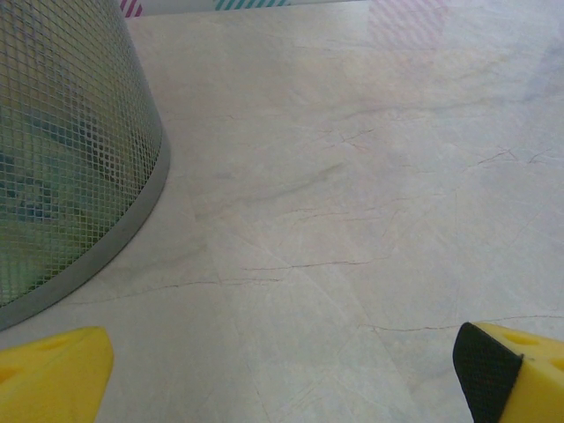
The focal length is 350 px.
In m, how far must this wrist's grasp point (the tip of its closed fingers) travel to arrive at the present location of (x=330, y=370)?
0.06

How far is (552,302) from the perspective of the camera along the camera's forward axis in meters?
0.15

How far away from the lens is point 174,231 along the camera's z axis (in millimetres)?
198

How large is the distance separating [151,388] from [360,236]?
122mm

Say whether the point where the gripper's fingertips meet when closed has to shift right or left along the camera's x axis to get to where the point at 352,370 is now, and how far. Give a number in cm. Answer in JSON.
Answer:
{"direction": "right", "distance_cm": 3.0}

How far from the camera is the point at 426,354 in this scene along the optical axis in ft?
0.47

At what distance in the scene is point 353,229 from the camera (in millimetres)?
186

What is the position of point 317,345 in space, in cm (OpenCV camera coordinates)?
(1.7, 5.8, 15.1)

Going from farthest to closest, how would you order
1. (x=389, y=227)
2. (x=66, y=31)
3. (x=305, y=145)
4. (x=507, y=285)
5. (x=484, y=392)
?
(x=305, y=145)
(x=389, y=227)
(x=507, y=285)
(x=66, y=31)
(x=484, y=392)

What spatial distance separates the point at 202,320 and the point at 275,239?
0.183 feet

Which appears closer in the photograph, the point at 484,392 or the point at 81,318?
the point at 484,392

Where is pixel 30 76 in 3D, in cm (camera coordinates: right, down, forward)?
(-9.0, -4.9, 12.4)

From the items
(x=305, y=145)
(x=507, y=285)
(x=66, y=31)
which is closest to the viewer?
(x=66, y=31)

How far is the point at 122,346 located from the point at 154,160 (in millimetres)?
106

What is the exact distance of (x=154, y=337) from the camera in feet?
0.53

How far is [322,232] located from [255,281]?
45 millimetres

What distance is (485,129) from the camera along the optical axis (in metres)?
0.22

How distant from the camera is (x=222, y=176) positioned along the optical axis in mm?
221

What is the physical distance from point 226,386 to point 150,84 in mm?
260

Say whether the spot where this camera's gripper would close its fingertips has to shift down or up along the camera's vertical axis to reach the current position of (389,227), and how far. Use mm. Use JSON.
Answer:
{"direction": "up", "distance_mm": 27}

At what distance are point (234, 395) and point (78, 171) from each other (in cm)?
12.0

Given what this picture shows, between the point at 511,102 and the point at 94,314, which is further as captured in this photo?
the point at 511,102

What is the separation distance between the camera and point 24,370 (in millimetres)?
67

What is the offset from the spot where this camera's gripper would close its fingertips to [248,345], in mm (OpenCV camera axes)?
(-15, 24, 62)

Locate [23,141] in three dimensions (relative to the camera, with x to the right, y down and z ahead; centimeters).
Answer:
(-9.7, -2.7, 13.1)

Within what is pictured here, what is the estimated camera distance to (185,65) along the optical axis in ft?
1.03
